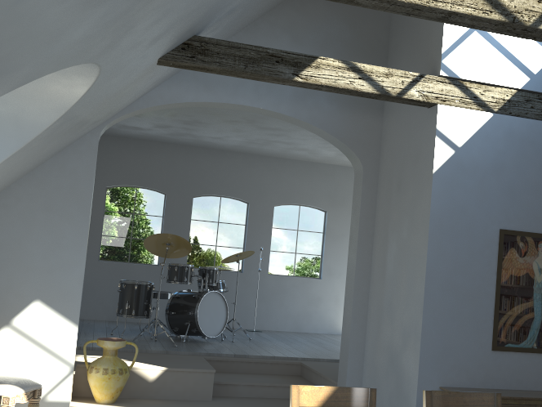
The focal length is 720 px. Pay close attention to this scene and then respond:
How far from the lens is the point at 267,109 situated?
7.09 meters

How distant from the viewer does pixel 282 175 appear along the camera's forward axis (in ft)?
40.8

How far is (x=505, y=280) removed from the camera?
6.15 m

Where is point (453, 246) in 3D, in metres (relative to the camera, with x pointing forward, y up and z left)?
(6.07, -0.36, -1.55)

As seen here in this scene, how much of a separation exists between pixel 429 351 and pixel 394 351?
0.54 metres

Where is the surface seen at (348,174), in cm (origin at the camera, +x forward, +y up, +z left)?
(1270, 51, -137)

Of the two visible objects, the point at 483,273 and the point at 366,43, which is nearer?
the point at 483,273

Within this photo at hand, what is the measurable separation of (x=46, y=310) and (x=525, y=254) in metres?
4.24

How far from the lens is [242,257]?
34.5ft

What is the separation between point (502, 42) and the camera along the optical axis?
248 inches

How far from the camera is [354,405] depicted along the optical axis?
148 inches

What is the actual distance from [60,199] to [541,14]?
4.37 m

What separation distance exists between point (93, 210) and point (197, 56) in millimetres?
6524

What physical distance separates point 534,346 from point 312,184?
265 inches

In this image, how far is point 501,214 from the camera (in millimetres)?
6191

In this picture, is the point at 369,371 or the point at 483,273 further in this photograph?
the point at 369,371

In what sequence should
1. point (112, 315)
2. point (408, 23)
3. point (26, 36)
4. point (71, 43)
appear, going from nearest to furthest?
point (26, 36)
point (71, 43)
point (408, 23)
point (112, 315)

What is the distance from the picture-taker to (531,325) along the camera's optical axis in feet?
20.3

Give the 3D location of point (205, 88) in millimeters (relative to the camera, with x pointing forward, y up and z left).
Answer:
(6962, 1091, 622)

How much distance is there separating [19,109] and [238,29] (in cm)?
247

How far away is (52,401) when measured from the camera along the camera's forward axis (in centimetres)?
648

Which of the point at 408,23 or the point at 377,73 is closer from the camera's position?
the point at 377,73

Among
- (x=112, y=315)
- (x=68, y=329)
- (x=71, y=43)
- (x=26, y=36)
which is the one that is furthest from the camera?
(x=112, y=315)
